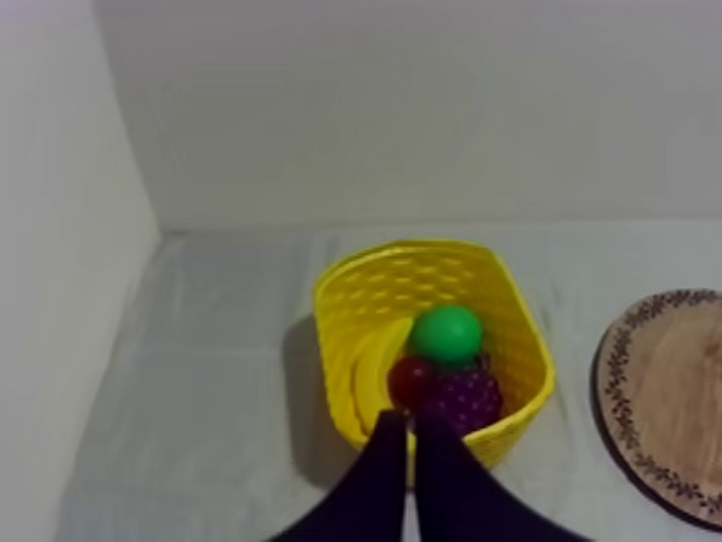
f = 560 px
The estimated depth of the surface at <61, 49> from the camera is 20.5 in.
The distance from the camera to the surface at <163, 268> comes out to 28.6 in.
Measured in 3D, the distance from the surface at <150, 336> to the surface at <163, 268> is 4.7 in.
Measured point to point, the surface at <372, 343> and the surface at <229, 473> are 7.8 in apart.
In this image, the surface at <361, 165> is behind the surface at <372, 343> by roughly 4.8 in.
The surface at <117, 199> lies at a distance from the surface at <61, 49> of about 8.1 in.
